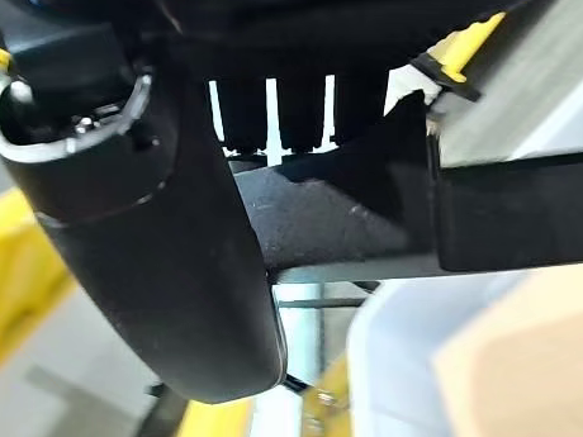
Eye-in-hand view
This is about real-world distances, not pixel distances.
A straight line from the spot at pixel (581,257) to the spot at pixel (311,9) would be eight centimetres long.
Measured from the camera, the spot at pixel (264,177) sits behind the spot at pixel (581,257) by two centimetres.
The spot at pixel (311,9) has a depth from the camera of five centimetres.
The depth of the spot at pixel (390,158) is ten centimetres.
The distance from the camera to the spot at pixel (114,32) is five centimetres.
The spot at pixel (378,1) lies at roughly five centimetres from the camera.
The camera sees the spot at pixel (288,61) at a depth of seven centimetres.
